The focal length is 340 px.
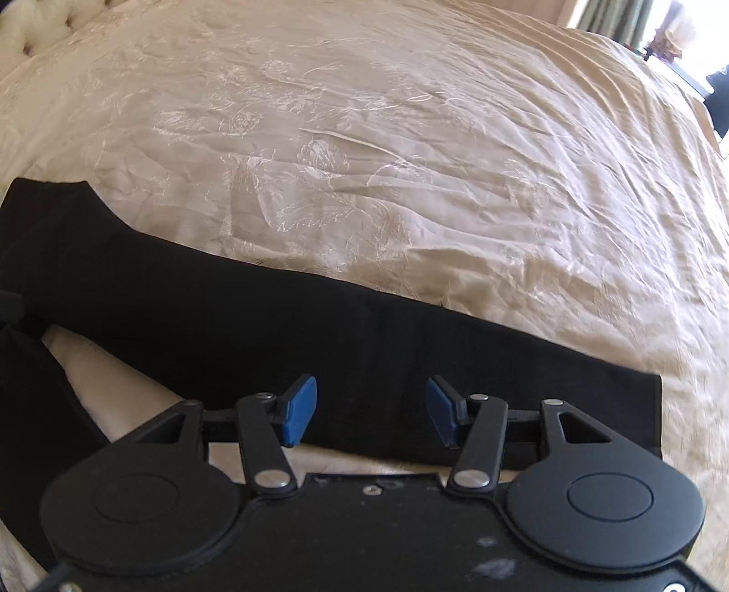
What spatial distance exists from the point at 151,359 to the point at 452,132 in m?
0.385

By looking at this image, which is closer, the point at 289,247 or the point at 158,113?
the point at 289,247

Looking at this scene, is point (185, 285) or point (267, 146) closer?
point (185, 285)

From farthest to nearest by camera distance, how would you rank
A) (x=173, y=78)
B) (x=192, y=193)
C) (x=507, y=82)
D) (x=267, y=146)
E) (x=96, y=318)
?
(x=507, y=82) > (x=173, y=78) > (x=267, y=146) > (x=192, y=193) > (x=96, y=318)

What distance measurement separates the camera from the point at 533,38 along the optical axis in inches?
26.78

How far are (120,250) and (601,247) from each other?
47.9 centimetres

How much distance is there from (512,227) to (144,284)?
330 mm

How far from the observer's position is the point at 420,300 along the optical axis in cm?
26.0

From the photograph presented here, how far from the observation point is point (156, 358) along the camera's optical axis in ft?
0.658

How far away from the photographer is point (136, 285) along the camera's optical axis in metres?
0.215

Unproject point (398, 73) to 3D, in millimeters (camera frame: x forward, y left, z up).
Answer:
(440, -37, 347)

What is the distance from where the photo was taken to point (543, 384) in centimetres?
23.5

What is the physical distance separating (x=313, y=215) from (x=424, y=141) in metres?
0.163

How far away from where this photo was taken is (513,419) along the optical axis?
0.278 ft

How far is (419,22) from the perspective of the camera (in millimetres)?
626

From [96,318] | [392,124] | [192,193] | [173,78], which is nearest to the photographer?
[96,318]

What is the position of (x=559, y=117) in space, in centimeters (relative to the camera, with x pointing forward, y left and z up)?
(45.5, -31.4, 30.7)

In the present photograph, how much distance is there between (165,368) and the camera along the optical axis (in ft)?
0.660

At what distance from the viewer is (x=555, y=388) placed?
0.234 m

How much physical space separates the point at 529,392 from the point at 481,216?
0.554 ft

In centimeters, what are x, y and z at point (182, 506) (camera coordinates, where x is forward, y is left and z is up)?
(4.3, 3.3, -3.6)

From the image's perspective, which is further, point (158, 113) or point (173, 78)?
point (173, 78)

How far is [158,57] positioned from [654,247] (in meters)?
0.925
